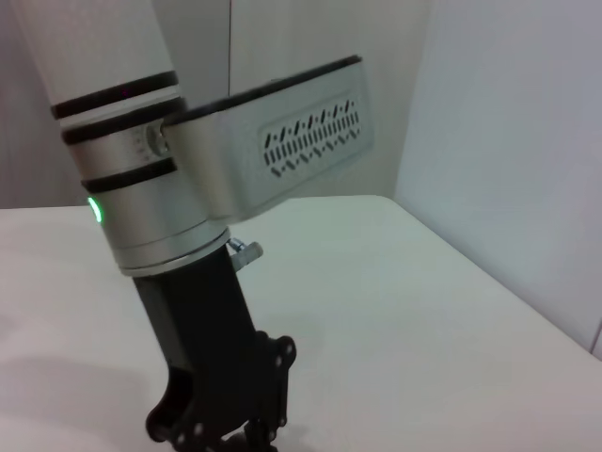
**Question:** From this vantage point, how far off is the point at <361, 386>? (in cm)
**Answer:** About 44.2 centimetres.

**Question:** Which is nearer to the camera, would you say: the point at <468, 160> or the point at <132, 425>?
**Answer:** The point at <132, 425> is the nearer one.

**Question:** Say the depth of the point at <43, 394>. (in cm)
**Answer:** I'd say 39.9 centimetres.

